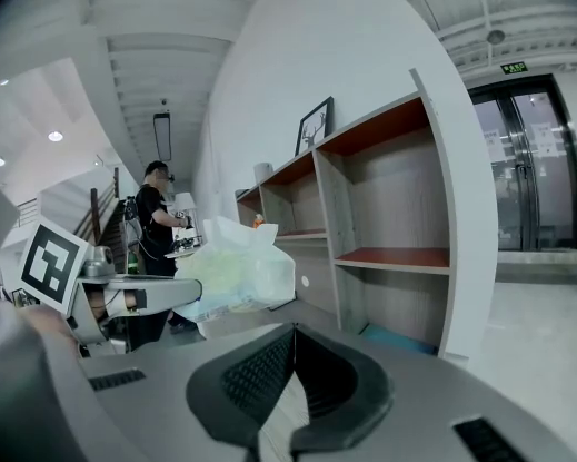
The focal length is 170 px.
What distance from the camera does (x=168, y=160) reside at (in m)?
2.549

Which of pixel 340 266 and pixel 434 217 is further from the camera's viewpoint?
pixel 340 266

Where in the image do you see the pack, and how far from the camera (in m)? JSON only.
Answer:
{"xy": [232, 274], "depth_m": 0.183}

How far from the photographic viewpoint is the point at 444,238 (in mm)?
272

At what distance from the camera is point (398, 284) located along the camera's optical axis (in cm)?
37.7

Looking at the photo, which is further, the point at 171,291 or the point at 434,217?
the point at 434,217

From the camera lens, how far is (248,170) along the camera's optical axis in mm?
1005

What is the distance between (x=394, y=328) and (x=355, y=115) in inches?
24.41

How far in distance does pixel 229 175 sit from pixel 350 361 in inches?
57.33

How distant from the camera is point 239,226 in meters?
0.201

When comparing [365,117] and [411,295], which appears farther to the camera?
[411,295]

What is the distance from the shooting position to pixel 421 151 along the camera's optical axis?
0.284 metres

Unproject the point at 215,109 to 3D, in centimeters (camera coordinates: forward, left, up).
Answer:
(151.5, 78.2, 128.1)

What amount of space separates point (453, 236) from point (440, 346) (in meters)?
0.201

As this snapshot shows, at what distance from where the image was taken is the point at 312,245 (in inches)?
24.87

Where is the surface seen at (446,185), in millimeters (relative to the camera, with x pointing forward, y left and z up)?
(176, -218, 68)

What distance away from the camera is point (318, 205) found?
57.4cm

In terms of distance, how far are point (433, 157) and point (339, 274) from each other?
0.341 meters
